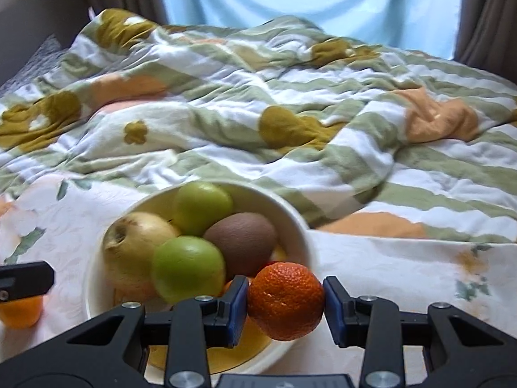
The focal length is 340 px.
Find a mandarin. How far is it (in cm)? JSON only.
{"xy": [284, 301], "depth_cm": 11.8}
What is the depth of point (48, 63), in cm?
101.4
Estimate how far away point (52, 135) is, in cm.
80.4
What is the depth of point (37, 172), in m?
0.701
